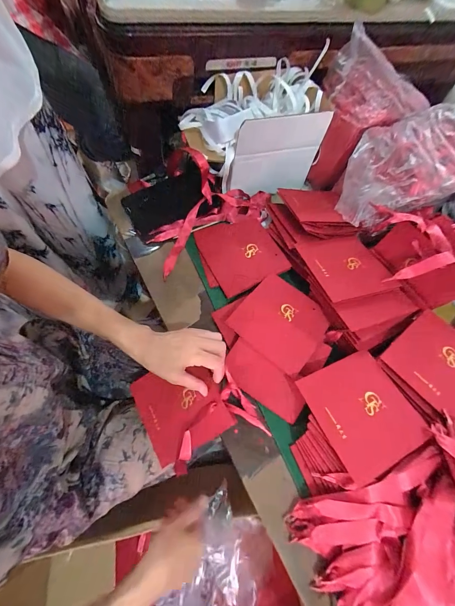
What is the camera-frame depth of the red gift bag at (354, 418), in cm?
37.0
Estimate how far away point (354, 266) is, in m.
0.465
